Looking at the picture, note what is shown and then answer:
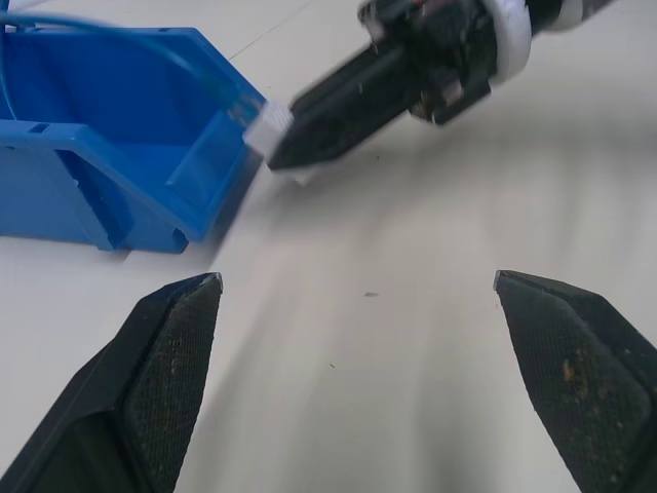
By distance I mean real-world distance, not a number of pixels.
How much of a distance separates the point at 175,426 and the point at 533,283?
0.077 m

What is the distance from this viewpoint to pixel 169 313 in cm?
7.4

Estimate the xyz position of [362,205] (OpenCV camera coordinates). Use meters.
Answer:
(0.020, -0.025, 0.236)

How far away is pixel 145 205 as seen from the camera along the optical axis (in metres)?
0.185

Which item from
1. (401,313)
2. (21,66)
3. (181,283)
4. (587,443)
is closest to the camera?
(587,443)

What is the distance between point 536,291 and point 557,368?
17mm

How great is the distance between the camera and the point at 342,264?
208 mm

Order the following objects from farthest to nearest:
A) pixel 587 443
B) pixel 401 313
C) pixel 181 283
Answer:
pixel 401 313 > pixel 181 283 > pixel 587 443

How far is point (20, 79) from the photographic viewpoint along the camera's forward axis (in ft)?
0.808

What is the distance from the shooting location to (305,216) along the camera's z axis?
23.4cm

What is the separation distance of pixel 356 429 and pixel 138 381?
11.0 cm

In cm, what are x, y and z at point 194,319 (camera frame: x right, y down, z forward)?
(-2.8, 1.5, 8.4)

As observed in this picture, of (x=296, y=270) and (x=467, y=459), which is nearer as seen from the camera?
(x=467, y=459)

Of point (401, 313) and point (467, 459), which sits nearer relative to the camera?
point (467, 459)

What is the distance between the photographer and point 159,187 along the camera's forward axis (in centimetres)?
17.5

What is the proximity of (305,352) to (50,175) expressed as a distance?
0.433 feet

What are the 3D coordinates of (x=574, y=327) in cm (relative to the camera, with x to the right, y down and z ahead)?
(4.4, 1.4, 7.2)

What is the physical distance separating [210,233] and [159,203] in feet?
0.191

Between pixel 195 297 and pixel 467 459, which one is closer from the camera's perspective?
pixel 195 297

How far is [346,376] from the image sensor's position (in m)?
0.166

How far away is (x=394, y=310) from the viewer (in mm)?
186

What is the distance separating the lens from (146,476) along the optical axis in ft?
0.203

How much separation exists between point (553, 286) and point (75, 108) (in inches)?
11.94
